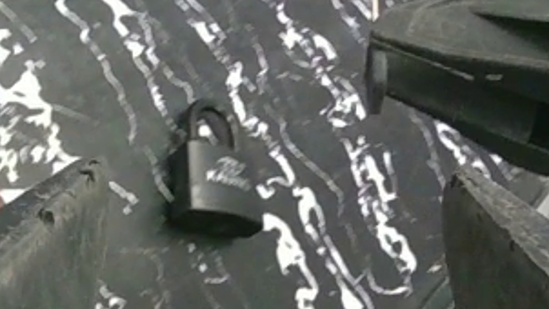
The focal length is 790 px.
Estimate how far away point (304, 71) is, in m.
0.616
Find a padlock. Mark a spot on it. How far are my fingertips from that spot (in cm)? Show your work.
Where the fingertips would meet: at (271, 181), depth ≈ 14.9 cm
Padlock: at (215, 206), depth ≈ 45.7 cm
Forward = object depth − fingertip depth = 45.7 − 14.9 = 30.8 cm
Right of the fingertips ≈ -3.7 cm
Down from the fingertips ≈ 5.1 cm
Distance = √(forward² + right² + down²) = √(30.8² + (-3.7)² + 5.1²) = 31.4 cm
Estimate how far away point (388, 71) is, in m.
0.284
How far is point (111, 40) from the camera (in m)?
0.497
